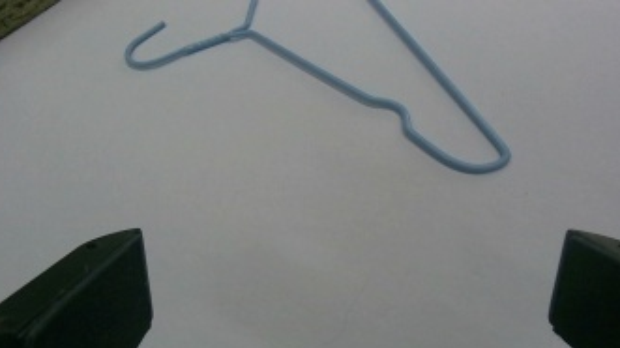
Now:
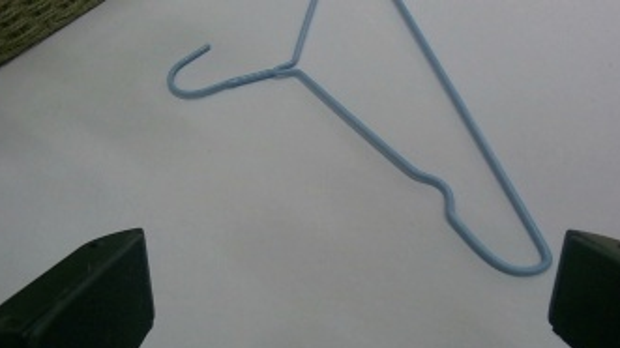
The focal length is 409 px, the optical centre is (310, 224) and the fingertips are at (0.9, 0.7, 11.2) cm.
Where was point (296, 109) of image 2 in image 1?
[253, 64]
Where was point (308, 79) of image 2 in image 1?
[262, 38]
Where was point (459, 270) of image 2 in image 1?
[422, 176]
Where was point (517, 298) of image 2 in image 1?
[481, 193]
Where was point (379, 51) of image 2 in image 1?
[329, 6]
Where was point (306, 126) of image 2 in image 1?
[262, 76]
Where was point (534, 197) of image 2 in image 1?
[487, 105]
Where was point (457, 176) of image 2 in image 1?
[412, 98]
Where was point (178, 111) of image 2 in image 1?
[139, 81]
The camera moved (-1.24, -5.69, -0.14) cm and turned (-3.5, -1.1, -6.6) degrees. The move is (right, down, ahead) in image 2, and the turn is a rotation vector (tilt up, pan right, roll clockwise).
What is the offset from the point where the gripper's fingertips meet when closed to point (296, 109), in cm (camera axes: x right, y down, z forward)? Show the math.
In image 1: (253, 64)
Lens distortion: small
Corrected for the turn = (253, 64) rotated by (3.5, 1.1, 6.6) degrees = (280, 30)
Disparity in y = 30 - 109 = -79 px
Pixels from centre = 30 - 224 = -194 px
Depth = (focal length * move down - pixels from centre * move ahead) / disparity = (409 * (-5.69) - (-194) * (-0.14)) / (-79) = (-2327.21 - 27.16) / (-79) = -2354.37 / (-79) = 29.8 cm
Right of the camera = (x - centre x) * depth / focal length = (296 - 310) * 29.8 / 409 = -1.0 cm
Down from the camera = (y - centre y) * depth / focal length = (109 - 224) * 29.8 / 409 = -8.4 cm
From the fingertips = (right, down, depth) - fingertips = (-1.0, -8.4, 29.8) - (0.9, 0.7, 11.2) = (-1.9, -9.1, 18.6) cm
If I closed now, would that point be between the fingertips? no
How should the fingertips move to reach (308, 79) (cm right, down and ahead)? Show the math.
In image 1: (262, 38)
Lens distortion: small
Corrected for the turn = (262, 38) rotated by (3.5, 1.1, 6.6) degrees = (292, 3)
Disparity in y = 3 - 79 = -76 px
Pixels from centre = 3 - 224 = -221 px
Depth = (focal length * move down - pixels from centre * move ahead) / disparity = (409 * (-5.69) - (-221) * (-0.14)) / (-76) = (-2327.21 - 30.94) / (-76) = -2358.15 / (-76) = 31.0 cm
Right of the camera = (x - centre x) * depth / focal length = (308 - 310) * 31.0 / 409 = -0.2 cm
Down from the camera = (y - centre y) * depth / focal length = (79 - 224) * 31.0 / 409 = -11.0 cm
From the fingertips = (right, down, depth) - fingertips = (-0.2, -11.0, 31.0) - (0.9, 0.7, 11.2) = (-1.1, -11.7, 19.8) cm
If I closed now, would that point be between the fingertips? no
